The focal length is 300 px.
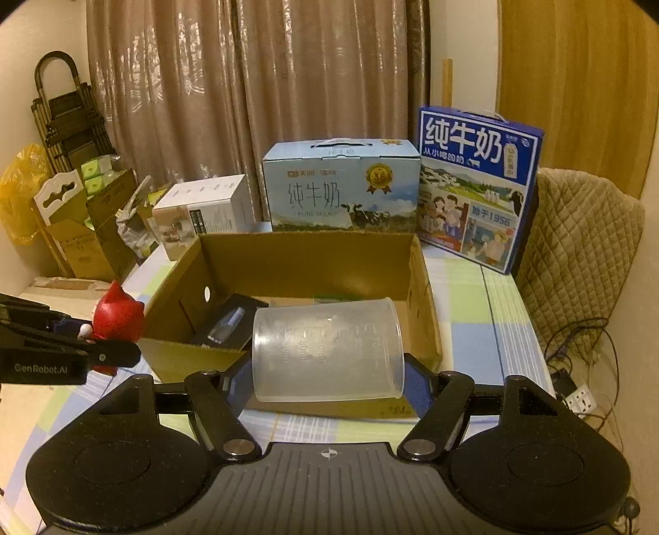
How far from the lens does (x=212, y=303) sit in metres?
0.495

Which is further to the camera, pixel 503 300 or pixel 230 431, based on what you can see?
pixel 503 300

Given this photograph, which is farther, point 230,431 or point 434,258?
point 434,258

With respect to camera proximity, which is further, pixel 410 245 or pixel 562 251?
pixel 562 251

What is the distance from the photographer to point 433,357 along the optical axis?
0.854 ft

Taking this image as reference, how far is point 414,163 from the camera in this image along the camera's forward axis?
1.552ft

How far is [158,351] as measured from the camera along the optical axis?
29.4cm

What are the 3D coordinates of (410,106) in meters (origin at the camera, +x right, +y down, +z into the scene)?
(0.349, -0.771, 1.136)

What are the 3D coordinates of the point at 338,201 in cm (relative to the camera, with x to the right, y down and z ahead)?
(1.6, -14.9, 52.9)

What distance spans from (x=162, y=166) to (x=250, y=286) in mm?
1447

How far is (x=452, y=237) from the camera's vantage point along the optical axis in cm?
56.8

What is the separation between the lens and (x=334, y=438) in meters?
0.328

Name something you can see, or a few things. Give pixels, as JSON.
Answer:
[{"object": "clear measuring cup", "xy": [328, 350]}]

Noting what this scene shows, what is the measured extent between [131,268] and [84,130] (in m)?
1.032

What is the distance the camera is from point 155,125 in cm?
132.5

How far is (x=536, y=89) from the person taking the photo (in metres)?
0.414

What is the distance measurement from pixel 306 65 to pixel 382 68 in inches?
13.26

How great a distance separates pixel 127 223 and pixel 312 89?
98.3 centimetres
